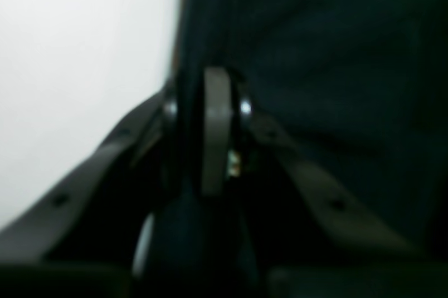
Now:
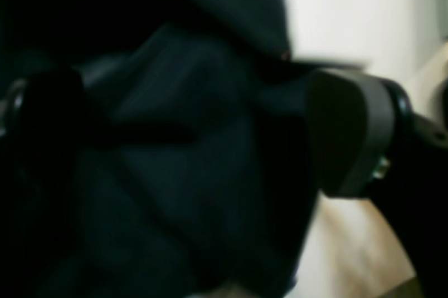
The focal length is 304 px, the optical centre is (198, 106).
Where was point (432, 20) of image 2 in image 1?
out of view
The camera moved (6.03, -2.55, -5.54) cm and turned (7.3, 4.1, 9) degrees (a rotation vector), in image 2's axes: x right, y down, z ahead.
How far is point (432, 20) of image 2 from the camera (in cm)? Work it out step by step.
Same point in image 1: out of view, so can't triangulate
Depth by eye ≈ 45.4 cm
